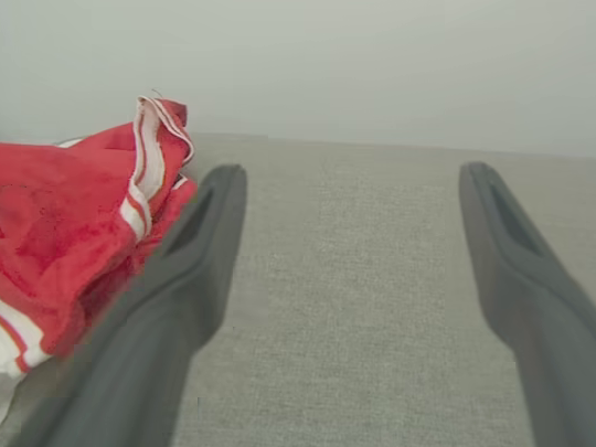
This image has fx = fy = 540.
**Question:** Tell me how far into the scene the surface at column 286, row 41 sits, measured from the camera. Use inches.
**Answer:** 26.6 inches

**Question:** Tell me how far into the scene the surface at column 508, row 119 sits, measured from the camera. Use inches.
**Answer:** 26.4 inches

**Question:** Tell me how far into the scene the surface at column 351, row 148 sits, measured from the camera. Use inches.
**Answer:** 20.3 inches

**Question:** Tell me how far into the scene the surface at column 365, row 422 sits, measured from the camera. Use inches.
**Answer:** 10.1 inches

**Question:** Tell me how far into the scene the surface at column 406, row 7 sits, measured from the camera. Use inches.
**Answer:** 24.5 inches

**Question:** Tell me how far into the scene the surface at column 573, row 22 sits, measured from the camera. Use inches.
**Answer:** 23.3 inches

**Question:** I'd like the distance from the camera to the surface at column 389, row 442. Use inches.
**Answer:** 9.8 inches

